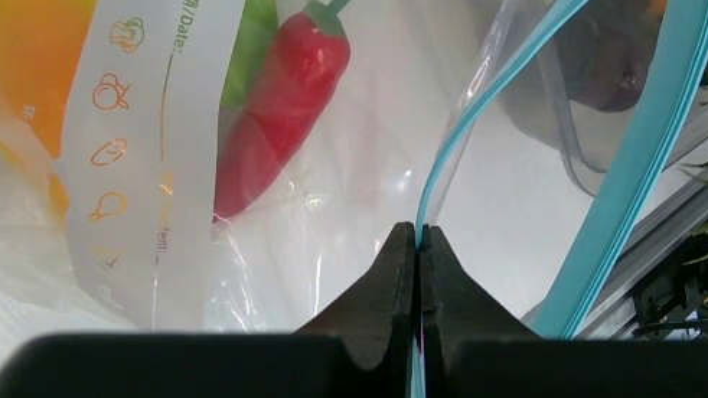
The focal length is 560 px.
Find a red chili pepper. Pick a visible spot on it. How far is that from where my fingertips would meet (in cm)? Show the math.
Where the fingertips would meet: at (421, 239), depth: about 14.9 cm
Red chili pepper: at (306, 61), depth: about 23.7 cm
Forward = object depth - fingertip depth = 23.7 - 14.9 = 8.8 cm
Right of the fingertips: about -5.0 cm
Down from the fingertips: about -6.4 cm
Total distance = sqrt(forward^2 + right^2 + down^2) = sqrt(8.8^2 + (-5.0)^2 + (-6.4)^2) = 12.0 cm
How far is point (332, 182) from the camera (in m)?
0.316
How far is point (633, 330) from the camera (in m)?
0.496
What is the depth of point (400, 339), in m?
0.077
